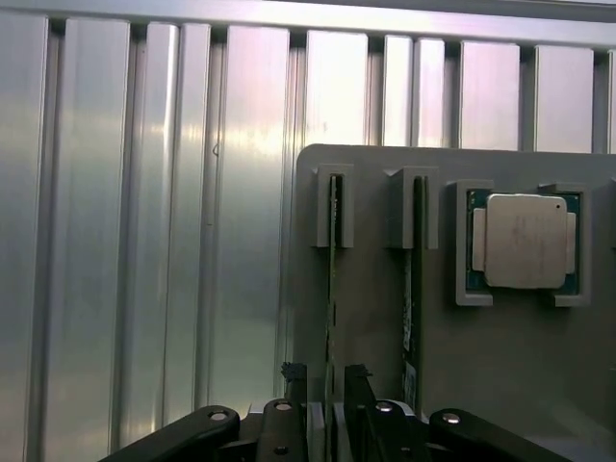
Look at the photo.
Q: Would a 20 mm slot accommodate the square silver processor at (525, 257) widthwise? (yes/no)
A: No.
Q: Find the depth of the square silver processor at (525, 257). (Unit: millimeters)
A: I'd say 171 mm.
